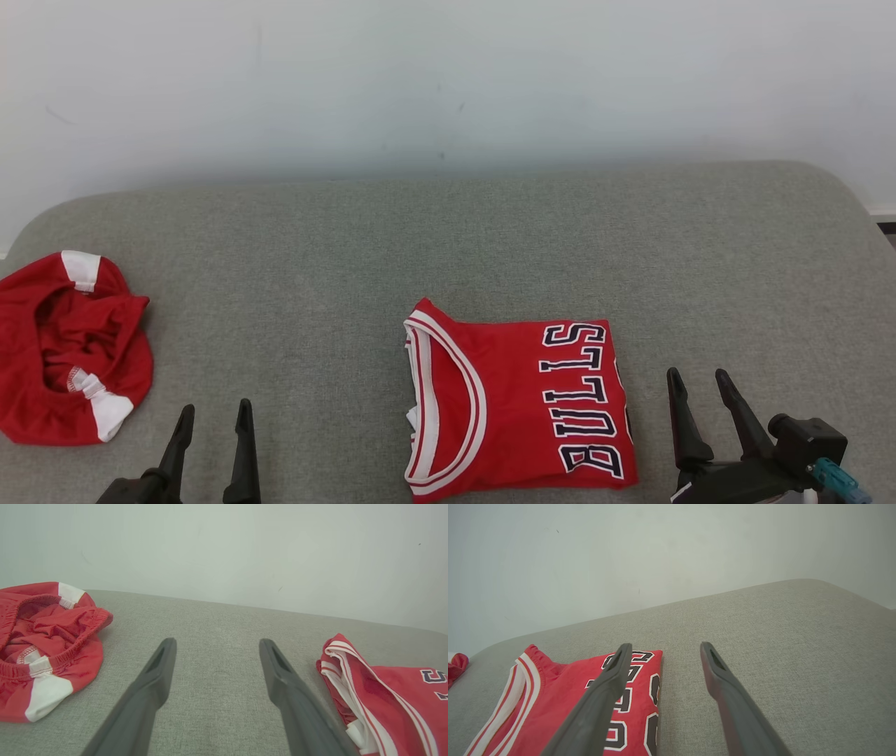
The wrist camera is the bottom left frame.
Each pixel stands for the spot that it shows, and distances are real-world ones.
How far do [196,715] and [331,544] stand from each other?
624mm

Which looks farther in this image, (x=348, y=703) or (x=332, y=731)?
(x=348, y=703)

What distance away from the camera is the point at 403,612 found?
73.9 cm

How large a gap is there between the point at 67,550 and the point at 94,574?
9.4 cm

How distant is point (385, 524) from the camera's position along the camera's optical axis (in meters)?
0.597

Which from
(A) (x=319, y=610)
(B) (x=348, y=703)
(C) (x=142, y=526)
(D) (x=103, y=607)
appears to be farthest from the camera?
(A) (x=319, y=610)

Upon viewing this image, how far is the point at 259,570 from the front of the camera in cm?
62.9

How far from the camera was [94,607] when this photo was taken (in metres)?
0.260

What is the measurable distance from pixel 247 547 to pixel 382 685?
1.570ft

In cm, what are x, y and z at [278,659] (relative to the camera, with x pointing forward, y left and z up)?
(9.2, -2.4, -1.3)

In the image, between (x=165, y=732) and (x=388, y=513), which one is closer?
(x=165, y=732)

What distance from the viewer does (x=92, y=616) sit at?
9.97 inches

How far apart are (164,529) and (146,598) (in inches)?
9.32

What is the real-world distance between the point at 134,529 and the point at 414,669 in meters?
0.653

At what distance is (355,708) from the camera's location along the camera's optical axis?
0.217 meters

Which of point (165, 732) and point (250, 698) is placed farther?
point (250, 698)

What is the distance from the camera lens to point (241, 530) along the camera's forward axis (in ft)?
1.882

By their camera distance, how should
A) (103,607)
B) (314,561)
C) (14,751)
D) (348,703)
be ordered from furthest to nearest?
(314,561)
(103,607)
(348,703)
(14,751)

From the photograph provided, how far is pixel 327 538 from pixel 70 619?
2.144 feet

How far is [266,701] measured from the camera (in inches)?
9.03

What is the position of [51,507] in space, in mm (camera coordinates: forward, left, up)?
(499, 449, 323)

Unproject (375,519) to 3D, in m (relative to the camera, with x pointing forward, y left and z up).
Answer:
(0.591, -0.421, 0.308)

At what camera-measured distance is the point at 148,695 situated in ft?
0.235
